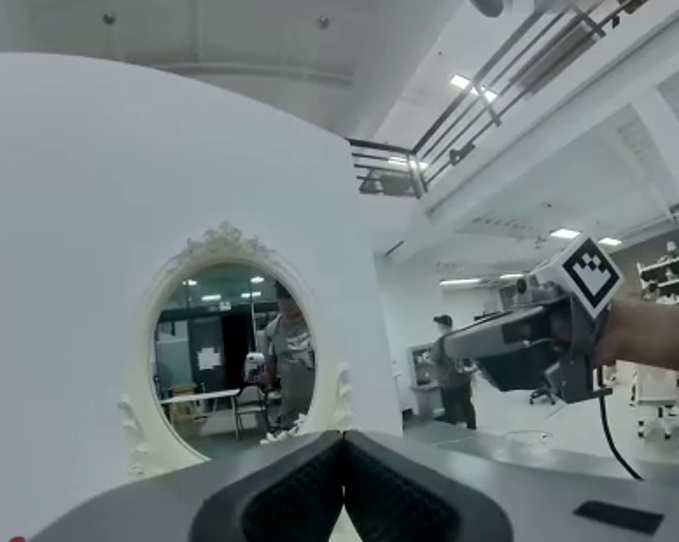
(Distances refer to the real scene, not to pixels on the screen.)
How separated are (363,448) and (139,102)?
4.033 ft

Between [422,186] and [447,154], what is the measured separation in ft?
1.746

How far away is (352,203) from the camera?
37.19 inches

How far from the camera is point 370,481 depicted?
82mm

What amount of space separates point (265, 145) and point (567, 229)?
16.582ft

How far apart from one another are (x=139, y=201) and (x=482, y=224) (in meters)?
4.008

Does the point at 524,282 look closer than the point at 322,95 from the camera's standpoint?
Yes

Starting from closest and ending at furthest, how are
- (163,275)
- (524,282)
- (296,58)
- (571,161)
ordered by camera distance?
1. (524,282)
2. (163,275)
3. (571,161)
4. (296,58)

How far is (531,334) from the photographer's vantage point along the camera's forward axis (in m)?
0.213

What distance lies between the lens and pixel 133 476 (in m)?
0.438

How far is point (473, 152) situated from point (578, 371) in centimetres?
284.0

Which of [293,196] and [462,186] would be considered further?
[462,186]

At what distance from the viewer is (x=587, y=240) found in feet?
0.685

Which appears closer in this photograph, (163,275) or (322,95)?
(163,275)

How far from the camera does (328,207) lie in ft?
2.930

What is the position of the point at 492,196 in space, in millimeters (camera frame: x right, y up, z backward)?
(1554, 792, -2462)

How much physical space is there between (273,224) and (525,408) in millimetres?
4474

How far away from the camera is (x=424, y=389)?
3.582 metres

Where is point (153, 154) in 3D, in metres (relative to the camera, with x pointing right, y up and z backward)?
(-0.589, 0.383, -0.722)

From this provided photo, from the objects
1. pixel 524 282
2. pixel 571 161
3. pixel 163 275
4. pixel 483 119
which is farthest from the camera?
pixel 483 119

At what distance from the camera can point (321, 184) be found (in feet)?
3.007

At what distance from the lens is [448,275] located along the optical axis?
175.74 inches

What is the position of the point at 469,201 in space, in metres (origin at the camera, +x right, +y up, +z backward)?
(1.402, 0.774, -2.676)
